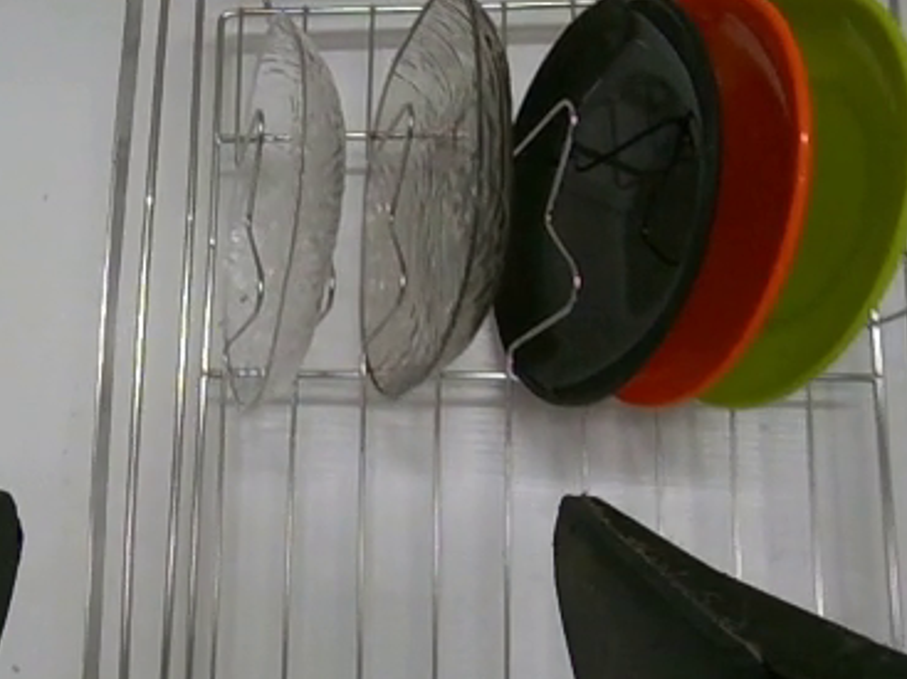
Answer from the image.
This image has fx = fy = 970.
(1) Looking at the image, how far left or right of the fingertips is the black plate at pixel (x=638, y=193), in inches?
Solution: 4 right
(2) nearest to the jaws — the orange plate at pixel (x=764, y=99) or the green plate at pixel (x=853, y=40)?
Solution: orange plate
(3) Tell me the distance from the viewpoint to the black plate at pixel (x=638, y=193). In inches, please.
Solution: 13
